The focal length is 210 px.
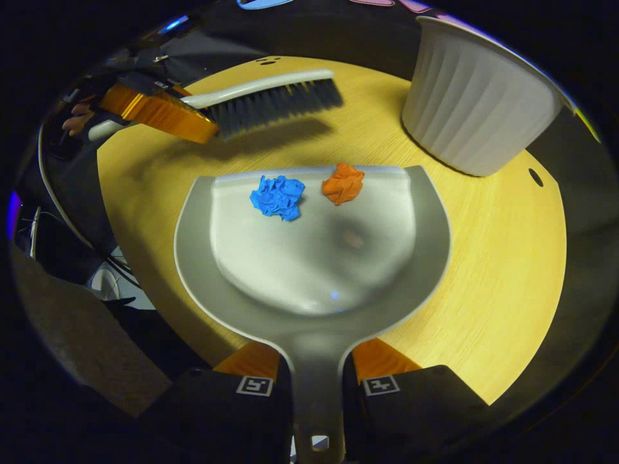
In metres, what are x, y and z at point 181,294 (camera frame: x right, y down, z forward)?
(-0.132, 0.071, 0.173)

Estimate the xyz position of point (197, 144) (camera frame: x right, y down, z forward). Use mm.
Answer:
(-172, -153, 257)

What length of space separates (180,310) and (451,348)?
275 mm

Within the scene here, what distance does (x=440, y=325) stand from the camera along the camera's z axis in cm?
14.7

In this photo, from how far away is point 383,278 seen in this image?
0.148 metres

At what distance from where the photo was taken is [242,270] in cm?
16.0

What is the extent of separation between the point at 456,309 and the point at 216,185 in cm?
27.1

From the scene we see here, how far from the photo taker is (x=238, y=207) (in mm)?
178

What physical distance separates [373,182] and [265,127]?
19.3 centimetres

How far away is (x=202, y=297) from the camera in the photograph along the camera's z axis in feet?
0.385

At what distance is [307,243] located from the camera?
166 millimetres

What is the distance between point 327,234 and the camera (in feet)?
0.547

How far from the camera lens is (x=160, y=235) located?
200 mm

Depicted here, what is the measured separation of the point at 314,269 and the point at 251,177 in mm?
106

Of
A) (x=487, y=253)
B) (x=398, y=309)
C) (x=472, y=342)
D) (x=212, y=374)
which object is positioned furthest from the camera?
(x=487, y=253)

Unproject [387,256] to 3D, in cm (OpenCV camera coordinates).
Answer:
(6.2, 2.2, 15.5)

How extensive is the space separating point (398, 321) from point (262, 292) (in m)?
0.102

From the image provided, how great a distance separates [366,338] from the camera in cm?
10.0

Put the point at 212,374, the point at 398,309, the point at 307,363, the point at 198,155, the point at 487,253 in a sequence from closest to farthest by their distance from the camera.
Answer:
the point at 212,374 < the point at 307,363 < the point at 398,309 < the point at 487,253 < the point at 198,155

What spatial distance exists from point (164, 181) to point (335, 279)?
0.881 ft

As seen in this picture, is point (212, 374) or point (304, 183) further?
point (304, 183)

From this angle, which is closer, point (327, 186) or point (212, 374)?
point (212, 374)
